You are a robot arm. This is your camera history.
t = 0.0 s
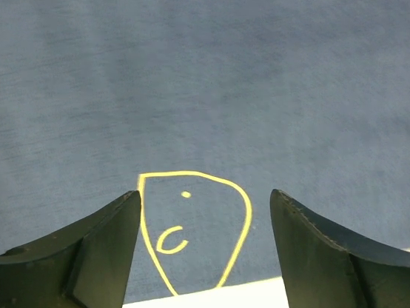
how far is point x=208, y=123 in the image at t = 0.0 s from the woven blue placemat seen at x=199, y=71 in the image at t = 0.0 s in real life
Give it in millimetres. about 46 mm
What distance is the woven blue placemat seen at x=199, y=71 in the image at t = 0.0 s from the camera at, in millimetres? about 251 mm
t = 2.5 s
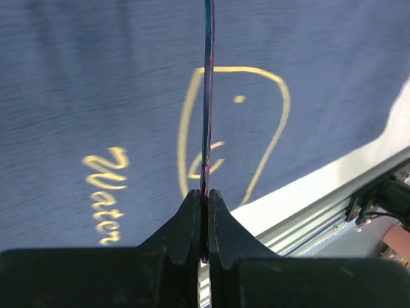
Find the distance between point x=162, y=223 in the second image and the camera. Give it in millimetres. about 244 mm
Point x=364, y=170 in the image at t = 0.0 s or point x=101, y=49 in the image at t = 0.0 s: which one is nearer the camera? point x=101, y=49 in the image at t = 0.0 s
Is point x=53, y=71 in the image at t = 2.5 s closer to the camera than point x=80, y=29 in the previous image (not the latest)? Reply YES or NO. YES
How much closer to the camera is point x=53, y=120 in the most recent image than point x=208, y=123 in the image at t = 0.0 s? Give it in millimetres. 113 mm
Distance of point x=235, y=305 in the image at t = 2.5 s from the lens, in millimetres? about 37 mm
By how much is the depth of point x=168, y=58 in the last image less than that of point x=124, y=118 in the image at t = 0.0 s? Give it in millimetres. 87 mm
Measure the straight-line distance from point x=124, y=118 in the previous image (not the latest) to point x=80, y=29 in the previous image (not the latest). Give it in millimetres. about 80 mm
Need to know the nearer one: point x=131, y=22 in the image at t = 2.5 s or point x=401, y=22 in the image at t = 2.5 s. point x=131, y=22 in the image at t = 2.5 s
